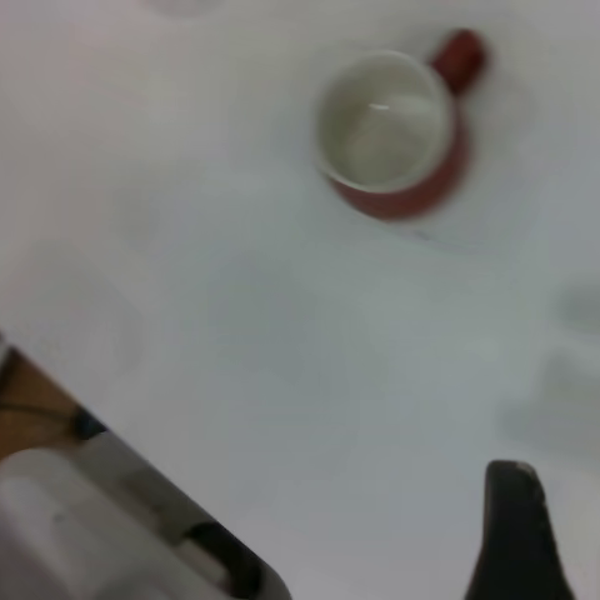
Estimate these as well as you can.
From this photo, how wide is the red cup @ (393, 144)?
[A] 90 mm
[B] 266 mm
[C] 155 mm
A

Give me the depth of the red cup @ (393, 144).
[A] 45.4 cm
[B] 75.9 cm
A

